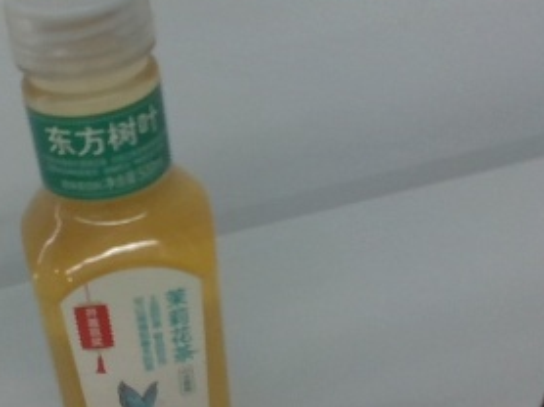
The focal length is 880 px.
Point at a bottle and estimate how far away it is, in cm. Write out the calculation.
Location: (118, 231)
Opposite edges: (31, 270), (213, 225)
Apparent span = sqrt((213 - 31)**2 + (270 - 225)**2) = 187 px
Actual span ~ 5.8 cm
Distance = focal length * actual span / apparent span = 880 * 5.8 / 187 = 27.3 cm
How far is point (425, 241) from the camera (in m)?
0.472
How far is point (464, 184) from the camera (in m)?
0.509
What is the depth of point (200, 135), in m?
0.502
